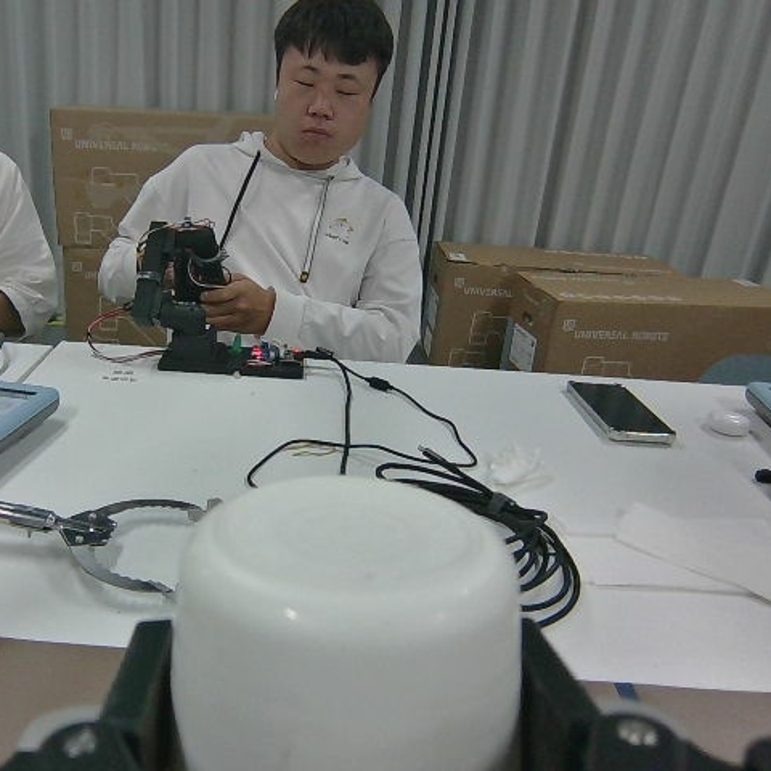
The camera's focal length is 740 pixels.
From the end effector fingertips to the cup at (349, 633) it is 0.063 meters.
